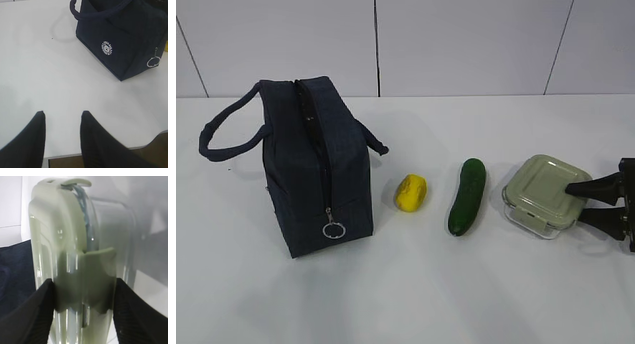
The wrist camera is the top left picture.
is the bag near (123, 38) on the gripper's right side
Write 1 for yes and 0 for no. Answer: 1
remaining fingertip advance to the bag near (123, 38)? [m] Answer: 0.26m.
